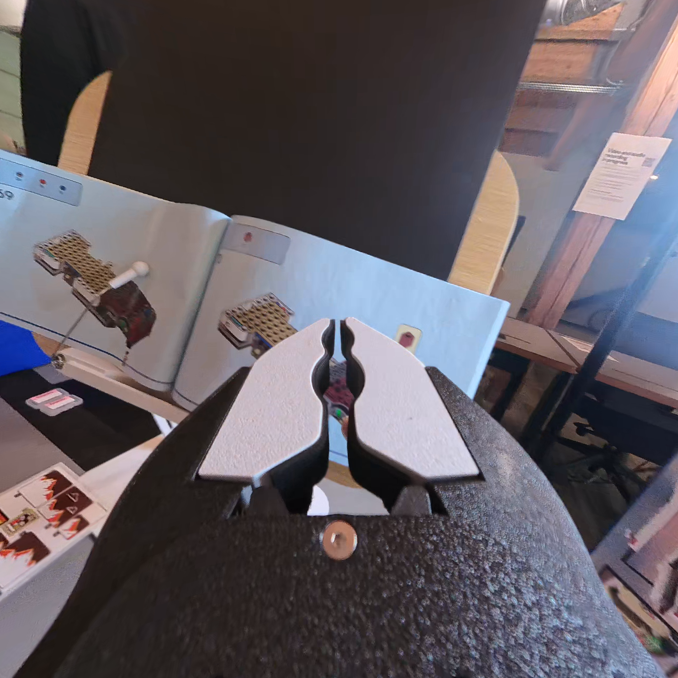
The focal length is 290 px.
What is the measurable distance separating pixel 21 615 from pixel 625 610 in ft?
1.400

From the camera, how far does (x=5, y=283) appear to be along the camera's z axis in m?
0.225

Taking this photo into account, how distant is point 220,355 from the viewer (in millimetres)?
179

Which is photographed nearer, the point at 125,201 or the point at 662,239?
the point at 125,201

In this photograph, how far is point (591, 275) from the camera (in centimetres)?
313.0

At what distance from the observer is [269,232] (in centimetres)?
17.2

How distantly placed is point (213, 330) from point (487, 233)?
0.178m

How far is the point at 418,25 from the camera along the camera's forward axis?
173 mm

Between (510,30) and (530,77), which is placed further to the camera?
(530,77)

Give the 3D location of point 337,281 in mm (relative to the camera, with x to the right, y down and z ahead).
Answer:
(-1, -34, 171)

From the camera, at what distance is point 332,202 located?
0.183 m

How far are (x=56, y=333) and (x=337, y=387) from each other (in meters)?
0.227

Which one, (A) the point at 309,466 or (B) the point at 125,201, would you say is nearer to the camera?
(A) the point at 309,466

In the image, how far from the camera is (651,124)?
162.6 centimetres

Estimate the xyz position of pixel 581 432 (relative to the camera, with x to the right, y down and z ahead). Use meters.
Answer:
(1.352, 0.518, 1.596)

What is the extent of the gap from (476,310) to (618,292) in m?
3.818

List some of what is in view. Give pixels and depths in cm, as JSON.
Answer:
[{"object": "open instruction booklet", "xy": [367, 293], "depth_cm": 17.1}, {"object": "blue bin", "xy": [12, 345], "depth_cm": 38.7}]

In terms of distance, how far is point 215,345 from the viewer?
0.590 feet
